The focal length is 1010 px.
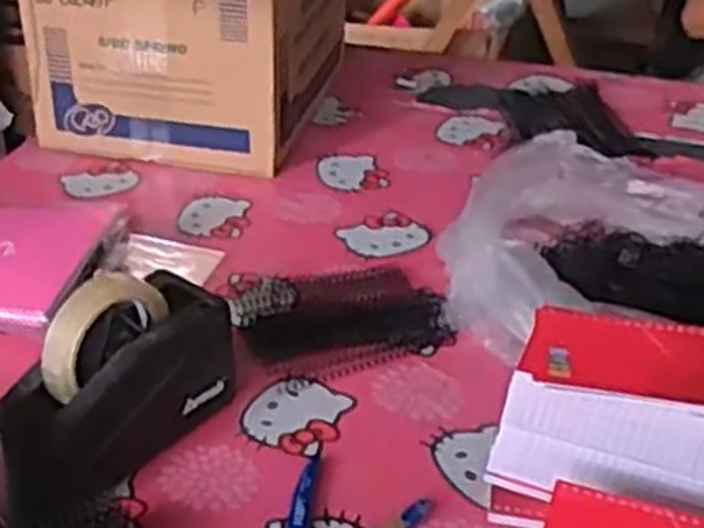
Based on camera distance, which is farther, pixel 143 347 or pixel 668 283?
pixel 668 283

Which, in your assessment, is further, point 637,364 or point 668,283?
point 668,283

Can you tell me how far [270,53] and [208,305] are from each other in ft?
1.267

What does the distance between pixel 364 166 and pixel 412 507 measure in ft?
1.683

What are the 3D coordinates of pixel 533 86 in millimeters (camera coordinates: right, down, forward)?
(222, -221, 1287)

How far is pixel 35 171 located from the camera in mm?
1115

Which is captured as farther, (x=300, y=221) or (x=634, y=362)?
(x=300, y=221)

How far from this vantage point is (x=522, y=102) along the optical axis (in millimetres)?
1250

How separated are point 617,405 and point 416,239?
0.378 m

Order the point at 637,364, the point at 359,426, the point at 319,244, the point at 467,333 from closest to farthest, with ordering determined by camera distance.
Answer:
the point at 637,364
the point at 359,426
the point at 467,333
the point at 319,244

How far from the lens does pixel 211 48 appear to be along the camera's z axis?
1.039m

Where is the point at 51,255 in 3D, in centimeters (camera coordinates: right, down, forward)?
(-30.9, -0.8, 101.1)

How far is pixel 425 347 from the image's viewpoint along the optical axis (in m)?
0.836

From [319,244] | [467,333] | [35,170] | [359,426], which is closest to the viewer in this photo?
[359,426]

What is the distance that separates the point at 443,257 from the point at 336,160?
0.256 meters

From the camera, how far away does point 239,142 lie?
110.6cm

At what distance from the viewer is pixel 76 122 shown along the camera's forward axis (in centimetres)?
112.3

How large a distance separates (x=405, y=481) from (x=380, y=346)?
0.497 ft

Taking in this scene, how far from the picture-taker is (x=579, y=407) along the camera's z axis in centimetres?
65.0

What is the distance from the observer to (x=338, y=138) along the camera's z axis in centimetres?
117.8

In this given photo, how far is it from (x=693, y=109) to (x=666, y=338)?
2.147 feet

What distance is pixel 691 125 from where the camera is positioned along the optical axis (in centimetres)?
121.5

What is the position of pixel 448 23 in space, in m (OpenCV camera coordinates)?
(0.235, -0.596, 2.542)
